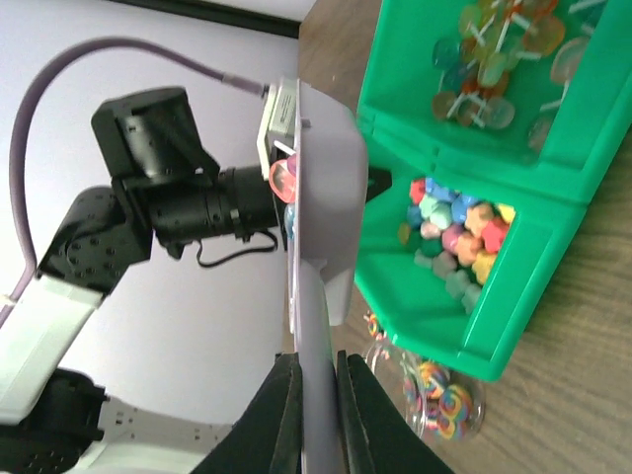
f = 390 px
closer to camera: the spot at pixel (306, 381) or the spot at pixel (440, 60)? That would be the spot at pixel (306, 381).
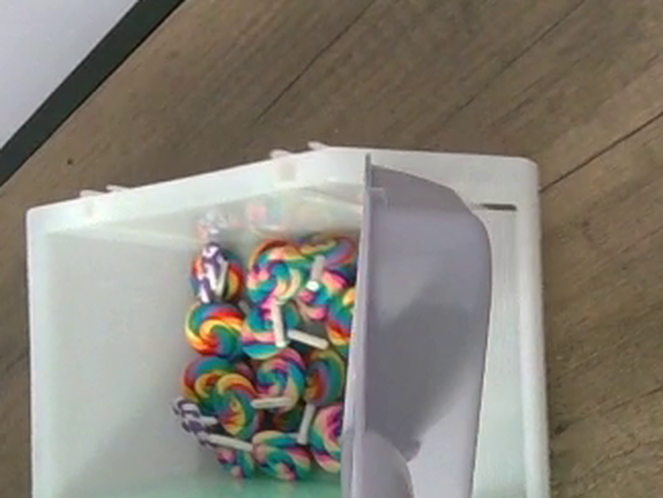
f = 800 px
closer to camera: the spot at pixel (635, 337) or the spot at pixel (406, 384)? That would be the spot at pixel (406, 384).
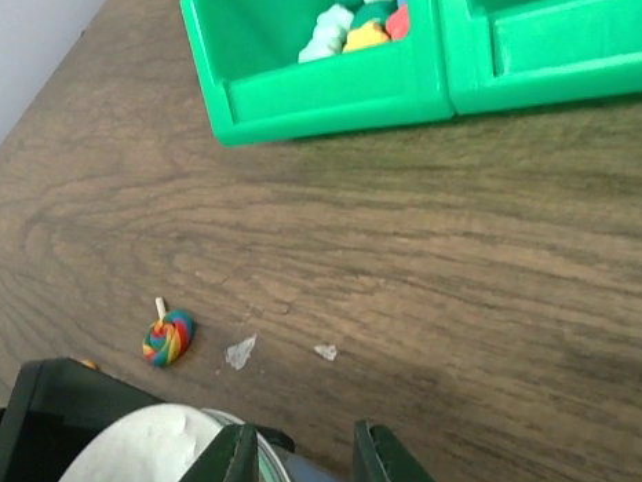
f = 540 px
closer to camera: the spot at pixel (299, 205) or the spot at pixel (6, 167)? That would be the spot at pixel (299, 205).
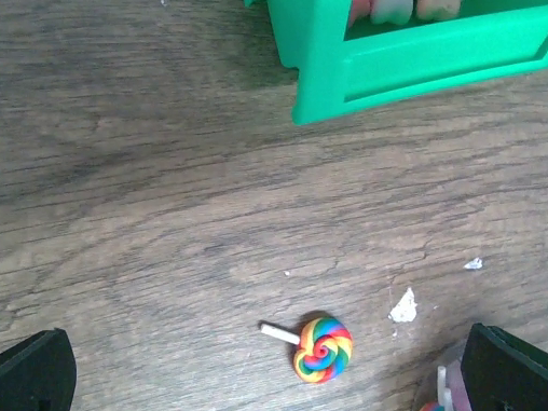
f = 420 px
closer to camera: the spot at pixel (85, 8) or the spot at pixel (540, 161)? That would be the spot at pixel (85, 8).
